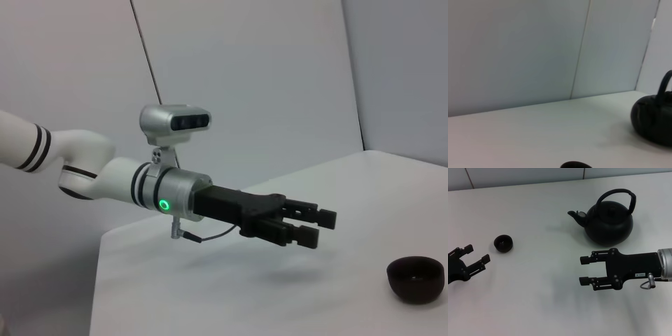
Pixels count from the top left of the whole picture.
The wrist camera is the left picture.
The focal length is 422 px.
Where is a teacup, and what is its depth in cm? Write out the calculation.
Pixel: (417, 279)
Opposite edges: (415, 256), (415, 304)
Size in the image = 304 - 256 = 48 px
Real size ≈ 4.9 cm
Depth = focal length · real size / size in the image = 422 · 4.9 / 48 = 43.1 cm
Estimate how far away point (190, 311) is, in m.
0.484
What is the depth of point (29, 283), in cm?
78.7
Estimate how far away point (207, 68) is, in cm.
79.1
